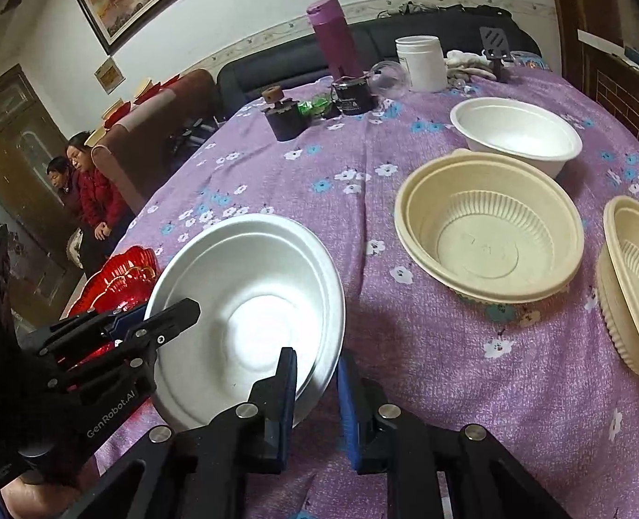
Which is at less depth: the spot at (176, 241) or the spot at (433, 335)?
the spot at (433, 335)
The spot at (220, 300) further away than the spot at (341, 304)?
yes
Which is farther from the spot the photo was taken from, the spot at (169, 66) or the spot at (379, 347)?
the spot at (169, 66)
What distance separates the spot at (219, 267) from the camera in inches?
roughly 7 inches
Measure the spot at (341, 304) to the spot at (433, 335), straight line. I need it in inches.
roughly 3 inches
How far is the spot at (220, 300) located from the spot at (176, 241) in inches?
roughly 9 inches
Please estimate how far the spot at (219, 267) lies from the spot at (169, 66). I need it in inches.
roughly 89 inches
